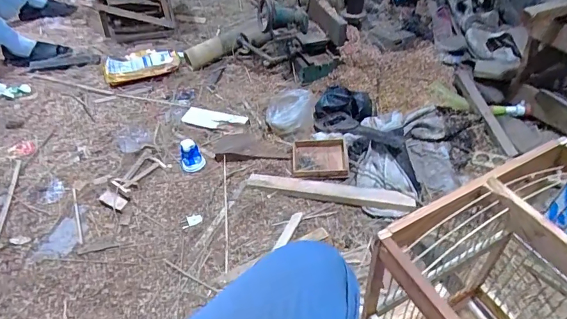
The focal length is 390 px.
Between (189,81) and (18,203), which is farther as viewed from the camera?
(189,81)

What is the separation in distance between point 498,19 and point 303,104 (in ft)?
3.90

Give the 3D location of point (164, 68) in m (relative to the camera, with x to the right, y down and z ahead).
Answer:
(-0.473, -0.361, 1.571)

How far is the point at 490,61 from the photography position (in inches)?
61.61

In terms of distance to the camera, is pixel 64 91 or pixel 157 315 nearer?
pixel 157 315

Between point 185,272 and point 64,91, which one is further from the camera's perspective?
point 64,91

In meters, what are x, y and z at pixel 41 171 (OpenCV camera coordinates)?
(-0.709, 0.035, 1.156)

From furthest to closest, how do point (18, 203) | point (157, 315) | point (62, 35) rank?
point (62, 35), point (18, 203), point (157, 315)

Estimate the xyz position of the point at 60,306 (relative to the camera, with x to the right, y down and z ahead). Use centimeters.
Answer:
(-49.2, 32.4, 87.0)

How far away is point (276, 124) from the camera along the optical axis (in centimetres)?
126.2

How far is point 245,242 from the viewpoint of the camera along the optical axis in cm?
102.3

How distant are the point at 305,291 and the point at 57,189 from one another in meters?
0.89

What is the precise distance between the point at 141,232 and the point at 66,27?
1.25 m

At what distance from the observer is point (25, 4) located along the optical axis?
1.71 metres

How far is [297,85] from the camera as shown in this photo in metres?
1.41

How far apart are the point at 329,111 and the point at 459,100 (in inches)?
18.68

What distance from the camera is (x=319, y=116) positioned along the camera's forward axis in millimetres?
1325

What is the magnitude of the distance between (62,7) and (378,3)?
1.53m

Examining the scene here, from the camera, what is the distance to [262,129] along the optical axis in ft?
4.25

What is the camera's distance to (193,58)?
63.89 inches

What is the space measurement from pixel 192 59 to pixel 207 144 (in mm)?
544

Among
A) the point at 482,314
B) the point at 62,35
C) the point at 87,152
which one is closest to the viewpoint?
the point at 482,314

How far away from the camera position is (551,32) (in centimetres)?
116.5
